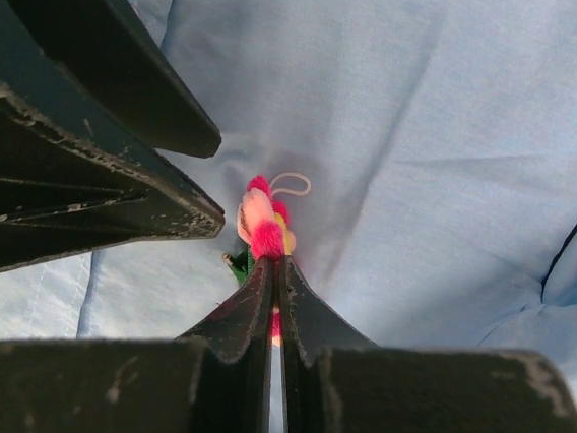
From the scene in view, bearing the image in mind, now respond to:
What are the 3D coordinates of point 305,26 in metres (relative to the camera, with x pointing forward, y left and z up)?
(0.165, -0.007, 0.080)

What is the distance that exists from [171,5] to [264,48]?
0.04 m

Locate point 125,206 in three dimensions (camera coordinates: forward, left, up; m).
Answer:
(0.117, 0.048, 0.003)

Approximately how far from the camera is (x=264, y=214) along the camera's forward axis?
14.7 centimetres

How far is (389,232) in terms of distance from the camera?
0.19 m

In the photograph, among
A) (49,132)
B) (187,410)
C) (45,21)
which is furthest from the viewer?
(45,21)

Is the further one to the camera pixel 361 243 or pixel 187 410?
pixel 361 243

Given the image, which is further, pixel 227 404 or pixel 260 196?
pixel 260 196

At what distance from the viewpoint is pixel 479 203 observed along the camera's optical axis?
7.13 inches

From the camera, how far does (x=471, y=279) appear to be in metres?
0.19

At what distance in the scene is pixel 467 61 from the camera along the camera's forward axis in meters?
0.17

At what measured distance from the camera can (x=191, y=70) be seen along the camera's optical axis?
0.17 meters

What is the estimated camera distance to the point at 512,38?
0.16 metres

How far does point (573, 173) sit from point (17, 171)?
209mm

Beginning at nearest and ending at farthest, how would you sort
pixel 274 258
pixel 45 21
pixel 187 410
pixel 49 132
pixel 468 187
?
pixel 187 410, pixel 49 132, pixel 45 21, pixel 274 258, pixel 468 187

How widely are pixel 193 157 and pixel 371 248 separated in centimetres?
9.3

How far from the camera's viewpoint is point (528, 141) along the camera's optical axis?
0.568ft

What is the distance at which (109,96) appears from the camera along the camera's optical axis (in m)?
0.13

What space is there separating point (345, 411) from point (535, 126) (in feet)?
0.60

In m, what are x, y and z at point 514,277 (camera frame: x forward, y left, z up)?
(0.190, -0.109, -0.029)

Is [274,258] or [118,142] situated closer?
[118,142]

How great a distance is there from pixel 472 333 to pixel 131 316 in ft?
0.56

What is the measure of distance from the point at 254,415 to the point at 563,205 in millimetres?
181
